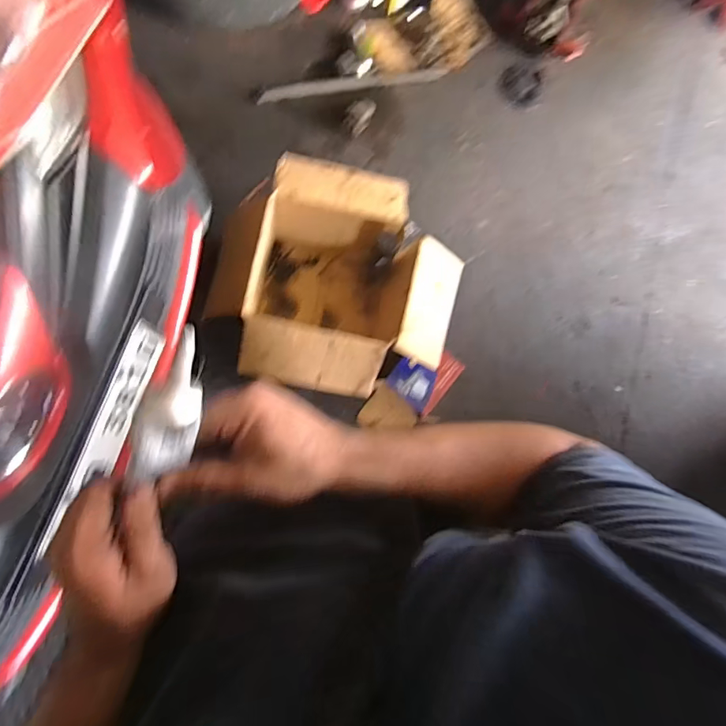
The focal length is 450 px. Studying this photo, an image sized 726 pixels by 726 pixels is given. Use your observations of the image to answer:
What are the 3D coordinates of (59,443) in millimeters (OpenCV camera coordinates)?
(-454, 121, 670)

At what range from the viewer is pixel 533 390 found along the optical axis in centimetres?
156.9

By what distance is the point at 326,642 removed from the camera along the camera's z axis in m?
0.272

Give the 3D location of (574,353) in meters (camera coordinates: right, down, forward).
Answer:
(0.815, -0.035, 1.723)

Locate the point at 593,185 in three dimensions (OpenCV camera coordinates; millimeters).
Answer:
(932, -718, 1815)

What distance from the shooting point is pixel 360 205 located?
4.207 ft

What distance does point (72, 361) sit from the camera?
2.144 ft

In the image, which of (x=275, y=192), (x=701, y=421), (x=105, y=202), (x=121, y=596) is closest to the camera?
(x=121, y=596)

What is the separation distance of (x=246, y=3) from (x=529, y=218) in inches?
50.53

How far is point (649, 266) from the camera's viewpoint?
1.838 m

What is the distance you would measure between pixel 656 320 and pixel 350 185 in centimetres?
135.6

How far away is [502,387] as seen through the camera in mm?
1564

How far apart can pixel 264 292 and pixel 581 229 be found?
133.0 cm

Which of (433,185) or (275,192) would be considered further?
(433,185)

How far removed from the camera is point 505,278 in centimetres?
169.5

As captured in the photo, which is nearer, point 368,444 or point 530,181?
point 368,444

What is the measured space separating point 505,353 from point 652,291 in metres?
0.724

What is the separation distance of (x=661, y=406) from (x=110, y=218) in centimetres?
191.4

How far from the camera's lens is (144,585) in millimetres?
288

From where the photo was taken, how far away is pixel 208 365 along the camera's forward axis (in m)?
1.317

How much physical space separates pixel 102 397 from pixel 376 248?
0.870 m

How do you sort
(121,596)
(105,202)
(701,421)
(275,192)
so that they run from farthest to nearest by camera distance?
(701,421) > (275,192) > (105,202) > (121,596)

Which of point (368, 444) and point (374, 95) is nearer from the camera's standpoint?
point (368, 444)
